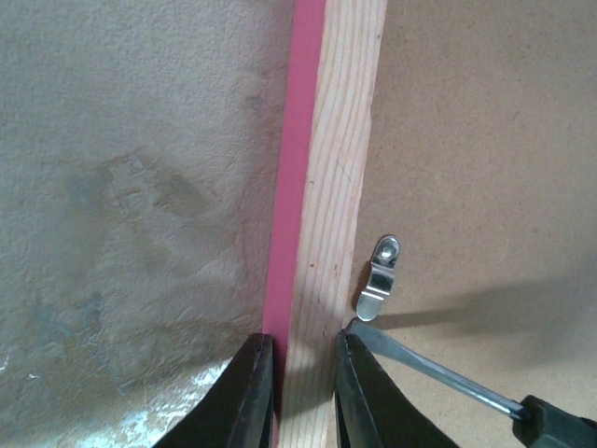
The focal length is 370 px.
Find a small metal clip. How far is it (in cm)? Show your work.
Location: (386, 252)
Edges: (366, 320), (392, 236)
Size in pixels = sqrt((392 - 366)**2 + (320 - 236)**2) = 88 px
Actual size ~ 2.4 cm
Distance = focal length * actual size / size in pixels = 370 * 2.4 / 88 = 10.1 cm
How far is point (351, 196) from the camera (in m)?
0.082
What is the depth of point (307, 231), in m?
0.080
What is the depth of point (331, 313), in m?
0.086
